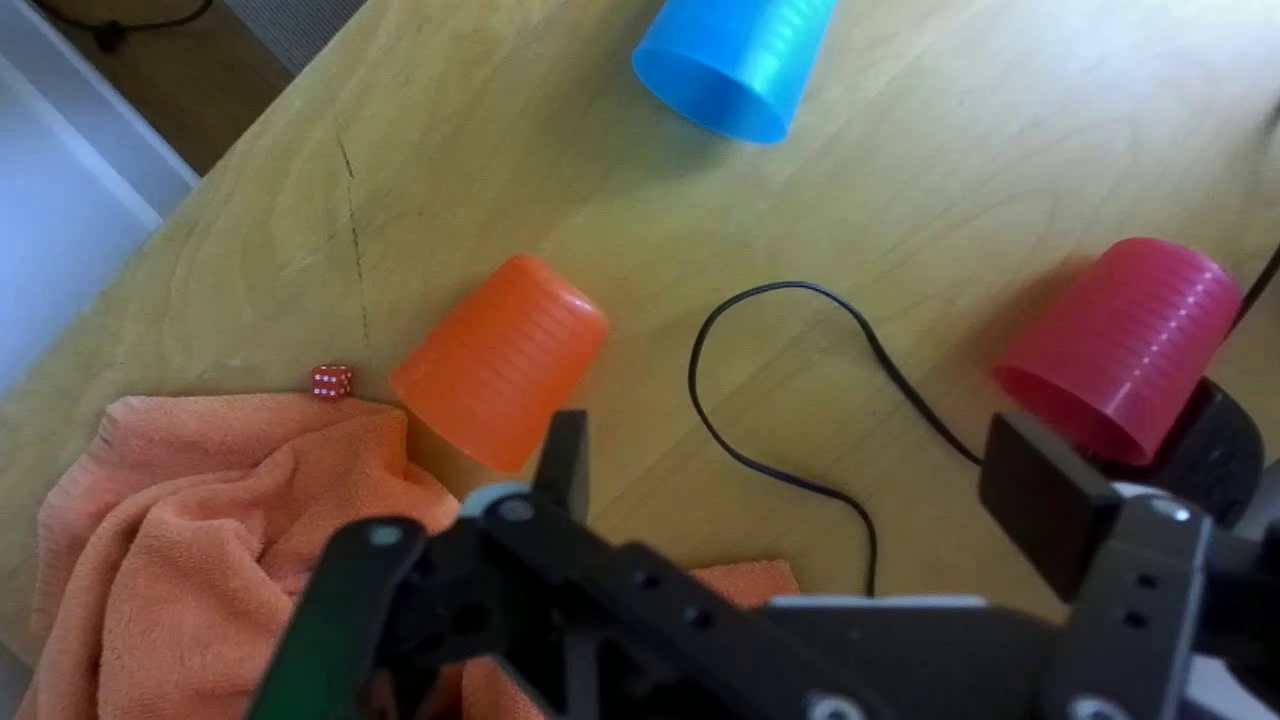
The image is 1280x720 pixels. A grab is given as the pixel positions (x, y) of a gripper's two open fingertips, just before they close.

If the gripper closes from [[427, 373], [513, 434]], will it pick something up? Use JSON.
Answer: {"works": false, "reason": "too_narrow"}

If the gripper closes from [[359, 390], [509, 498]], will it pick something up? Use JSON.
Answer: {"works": false, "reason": "slips"}

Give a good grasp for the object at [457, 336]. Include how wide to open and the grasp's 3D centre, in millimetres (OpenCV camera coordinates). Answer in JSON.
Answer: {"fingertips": [[428, 304], [568, 420]], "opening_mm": 83, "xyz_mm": [-67, 0, 339]}

